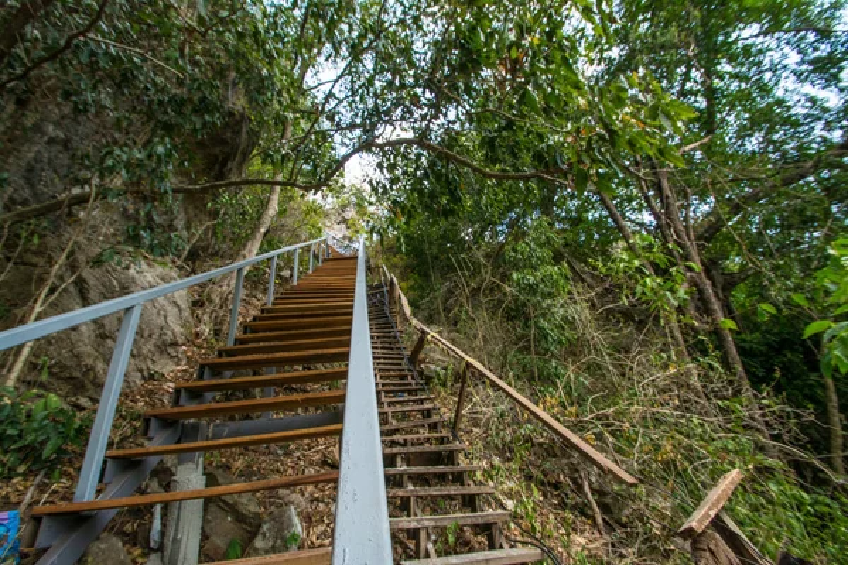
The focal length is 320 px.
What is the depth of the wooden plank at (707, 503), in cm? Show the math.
Edge pixels: (739, 468), (685, 537)
Actual size ≈ 35.5 cm
Size in pixels = √((739 − 685)² + (537 − 468)²) = 88 px
Depth = focal length × actual size / size in pixels = 320 × 35.5 / 88 = 129.1 cm
